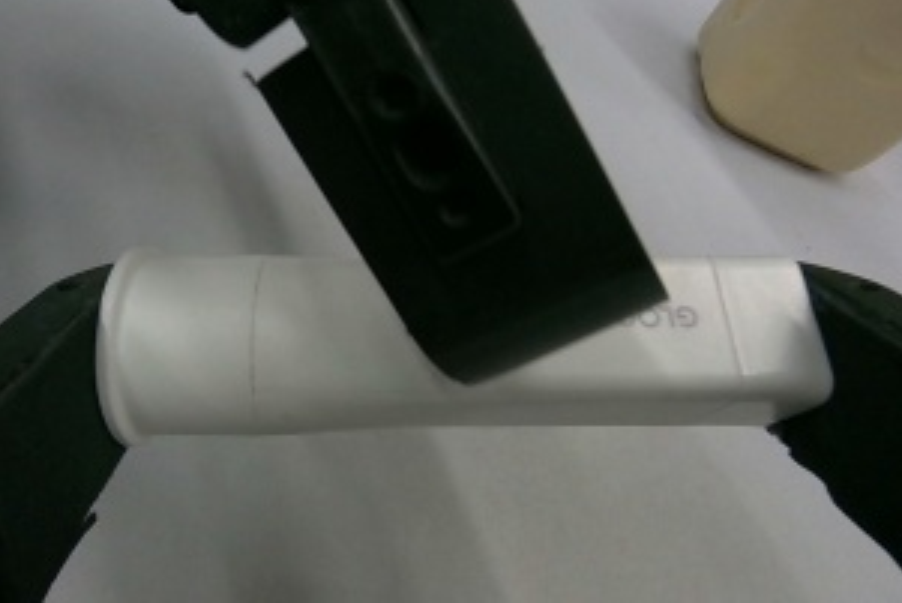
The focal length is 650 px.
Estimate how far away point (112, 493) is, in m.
0.124
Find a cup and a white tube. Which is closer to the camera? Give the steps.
Cup: at (864, 19), depth ≈ 23.5 cm
White tube: at (358, 340), depth ≈ 7.1 cm
Comparison: 7.1 < 23.5
Answer: white tube
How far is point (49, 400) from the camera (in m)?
0.063
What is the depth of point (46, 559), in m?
0.063
